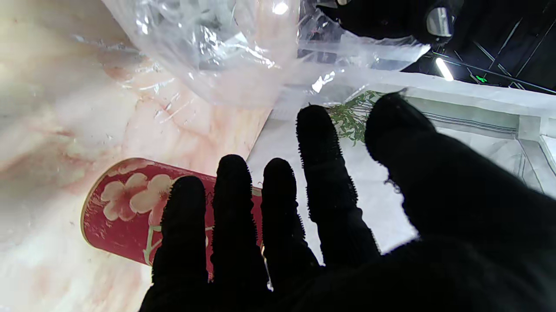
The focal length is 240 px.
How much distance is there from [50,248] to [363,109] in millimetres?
783

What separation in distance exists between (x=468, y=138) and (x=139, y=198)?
2.682 feet

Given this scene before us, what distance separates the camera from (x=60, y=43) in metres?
0.17

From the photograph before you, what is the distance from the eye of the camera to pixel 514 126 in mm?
702

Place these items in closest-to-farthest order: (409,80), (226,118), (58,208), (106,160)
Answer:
(58,208)
(106,160)
(226,118)
(409,80)

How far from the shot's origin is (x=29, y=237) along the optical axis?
0.588 feet

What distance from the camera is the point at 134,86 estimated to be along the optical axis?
0.25m

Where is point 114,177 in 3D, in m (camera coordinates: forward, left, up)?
(0.226, 0.161, -0.024)

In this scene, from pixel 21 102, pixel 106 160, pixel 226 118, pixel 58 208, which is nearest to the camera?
pixel 21 102

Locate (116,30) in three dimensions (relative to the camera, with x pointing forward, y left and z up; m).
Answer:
(0.216, 0.153, 0.113)

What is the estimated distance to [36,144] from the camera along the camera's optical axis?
0.17m

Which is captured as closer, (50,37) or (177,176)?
(50,37)

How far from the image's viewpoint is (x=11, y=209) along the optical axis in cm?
16.4

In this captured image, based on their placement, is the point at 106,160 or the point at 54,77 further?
the point at 106,160

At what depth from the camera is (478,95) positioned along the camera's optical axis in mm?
775

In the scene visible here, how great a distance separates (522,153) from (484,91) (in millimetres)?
268

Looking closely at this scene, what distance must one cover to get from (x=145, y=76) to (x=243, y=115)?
1.165 ft

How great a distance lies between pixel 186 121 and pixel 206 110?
0.223 ft

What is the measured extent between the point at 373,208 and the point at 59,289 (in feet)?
1.73

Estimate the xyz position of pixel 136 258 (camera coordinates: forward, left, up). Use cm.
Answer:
(21.7, 13.5, -9.7)

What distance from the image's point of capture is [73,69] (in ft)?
0.61

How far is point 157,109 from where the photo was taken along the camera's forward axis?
0.957ft
